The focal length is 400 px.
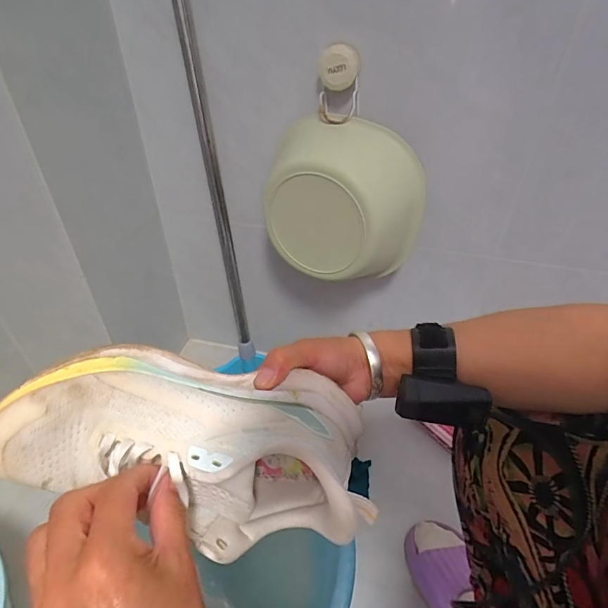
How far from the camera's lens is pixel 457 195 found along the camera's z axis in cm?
68.5

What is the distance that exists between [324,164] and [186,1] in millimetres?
300

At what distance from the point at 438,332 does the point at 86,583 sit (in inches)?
11.36

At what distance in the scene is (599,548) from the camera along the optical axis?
322mm

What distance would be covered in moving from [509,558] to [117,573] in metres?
0.35

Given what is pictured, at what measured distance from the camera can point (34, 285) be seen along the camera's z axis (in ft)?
2.30

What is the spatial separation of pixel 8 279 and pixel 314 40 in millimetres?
648

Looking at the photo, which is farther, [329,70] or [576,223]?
[576,223]

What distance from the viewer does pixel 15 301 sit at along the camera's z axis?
742 mm

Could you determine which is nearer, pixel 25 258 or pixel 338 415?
pixel 338 415

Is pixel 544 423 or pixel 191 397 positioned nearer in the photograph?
pixel 191 397

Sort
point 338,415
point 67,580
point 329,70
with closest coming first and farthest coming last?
1. point 67,580
2. point 338,415
3. point 329,70

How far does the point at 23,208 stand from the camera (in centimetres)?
58.4

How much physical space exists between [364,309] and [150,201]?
1.629 ft

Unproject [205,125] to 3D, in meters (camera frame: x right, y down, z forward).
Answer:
(-0.157, -0.284, 0.643)

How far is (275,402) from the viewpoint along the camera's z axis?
28.5 centimetres

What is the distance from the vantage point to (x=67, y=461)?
26.2cm

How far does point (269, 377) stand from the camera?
0.30 metres

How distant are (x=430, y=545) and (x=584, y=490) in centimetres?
38.7

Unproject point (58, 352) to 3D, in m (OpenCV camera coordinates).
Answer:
(-0.502, 0.100, 0.819)

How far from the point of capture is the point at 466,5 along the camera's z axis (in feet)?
1.30

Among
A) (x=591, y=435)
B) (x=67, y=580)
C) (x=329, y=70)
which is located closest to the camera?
(x=67, y=580)

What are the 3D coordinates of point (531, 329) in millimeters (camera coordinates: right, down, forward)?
(186, 21, 329)
